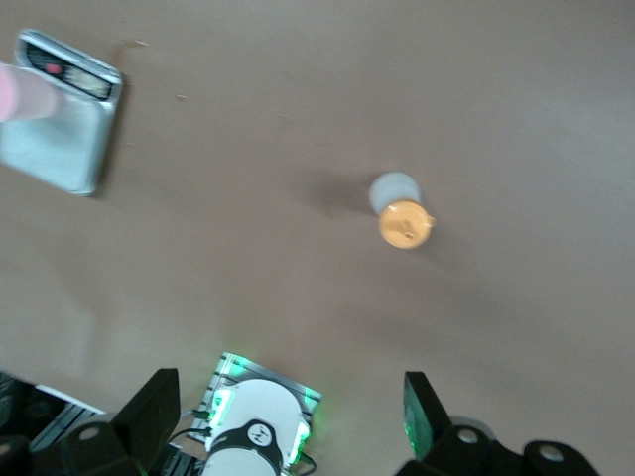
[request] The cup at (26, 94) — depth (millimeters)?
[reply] 476
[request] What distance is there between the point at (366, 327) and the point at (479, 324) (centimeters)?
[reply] 18.2
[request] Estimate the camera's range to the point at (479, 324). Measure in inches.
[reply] 24.3
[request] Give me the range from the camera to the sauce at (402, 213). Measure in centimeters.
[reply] 41.2
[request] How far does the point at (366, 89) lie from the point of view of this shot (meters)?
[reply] 0.525
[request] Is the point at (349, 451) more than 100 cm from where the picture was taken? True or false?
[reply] false
